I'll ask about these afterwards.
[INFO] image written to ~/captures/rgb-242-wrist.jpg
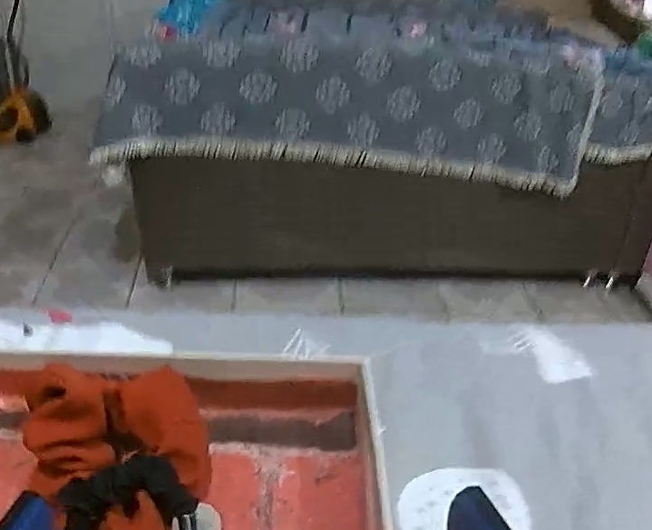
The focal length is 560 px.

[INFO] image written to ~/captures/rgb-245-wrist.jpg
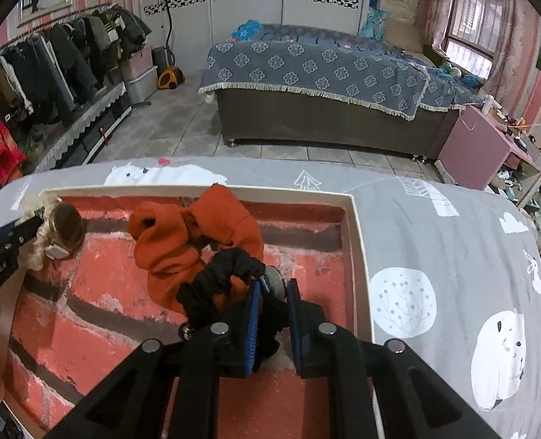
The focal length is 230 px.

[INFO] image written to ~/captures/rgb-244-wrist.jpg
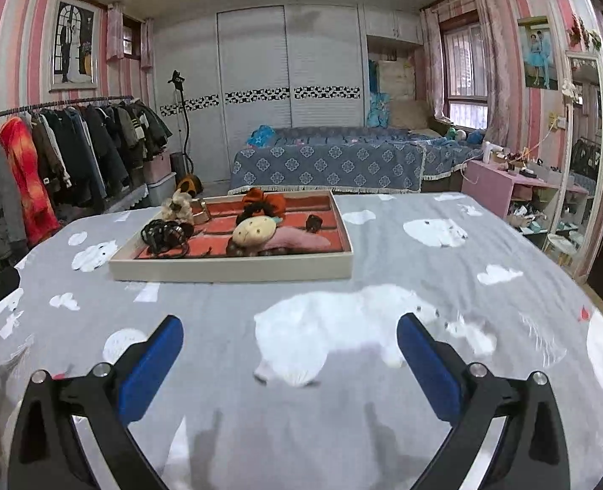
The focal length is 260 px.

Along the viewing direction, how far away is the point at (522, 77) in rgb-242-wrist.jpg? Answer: I'd estimate 1.36 m.
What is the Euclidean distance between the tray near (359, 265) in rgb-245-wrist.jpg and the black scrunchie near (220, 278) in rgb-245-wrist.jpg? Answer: approx 0.08 m
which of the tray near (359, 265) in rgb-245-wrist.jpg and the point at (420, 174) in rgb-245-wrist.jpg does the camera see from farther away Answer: The point at (420, 174) in rgb-245-wrist.jpg, by depth.
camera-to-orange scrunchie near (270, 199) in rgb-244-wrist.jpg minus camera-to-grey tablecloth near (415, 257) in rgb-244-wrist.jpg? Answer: I'd say 0.12 m.
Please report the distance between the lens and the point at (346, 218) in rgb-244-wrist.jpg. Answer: 0.45 m.
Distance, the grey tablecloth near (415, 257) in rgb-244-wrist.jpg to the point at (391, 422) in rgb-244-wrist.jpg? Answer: approx 0.23 m
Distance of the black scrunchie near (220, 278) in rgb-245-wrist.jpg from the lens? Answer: Depth: 0.11 m.
